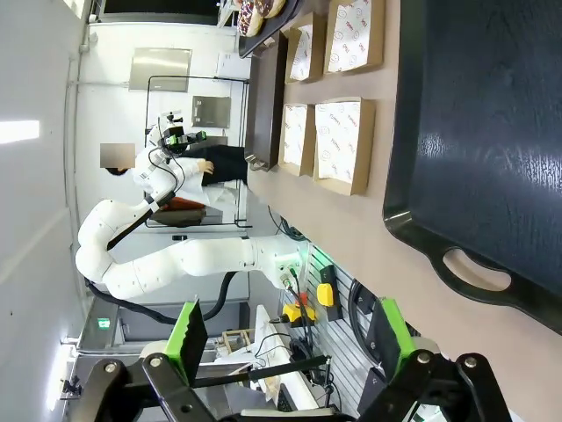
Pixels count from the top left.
Operator: Quick sanity check: the surface at (173, 44) more than 23 feet out from the camera? Answer yes or no.
Robot: no
Operator: Give me the depth of the surface at (166, 239). Give it in feet.
Robot: 14 feet
Operator: What is the depth value of the surface at (64, 194)? Give it in feet.
Robot: 11 feet
Operator: Who is nearer to the camera, the surface at (208, 47) or the surface at (23, 245)?
Robot: the surface at (23, 245)
Operator: how far away is the surface at (317, 319) from the camera in this shot
Give it in feet.
Robot: 3 feet
Operator: From this vantage point, how far off is the surface at (442, 167)? Give it in feet.
Robot: 1 foot
Operator: From the surface at (442, 167), how far is the surface at (23, 245)? Give it in feet.
Robot: 10 feet
